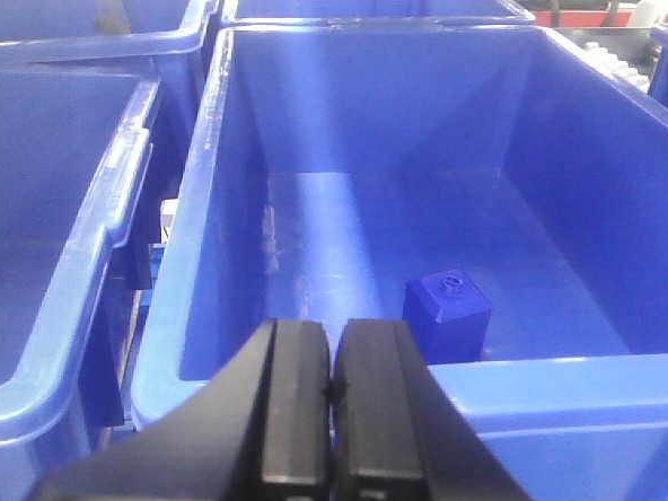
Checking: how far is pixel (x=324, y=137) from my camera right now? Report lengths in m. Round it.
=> Roughly 0.64 meters
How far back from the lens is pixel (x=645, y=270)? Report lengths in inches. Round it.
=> Roughly 17 inches
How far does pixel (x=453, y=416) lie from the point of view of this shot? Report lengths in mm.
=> Roughly 89 millimeters
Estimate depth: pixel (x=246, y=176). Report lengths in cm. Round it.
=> Roughly 53 centimeters
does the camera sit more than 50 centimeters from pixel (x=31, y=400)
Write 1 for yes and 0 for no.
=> 0
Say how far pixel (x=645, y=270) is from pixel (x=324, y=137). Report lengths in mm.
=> Roughly 354 millimeters
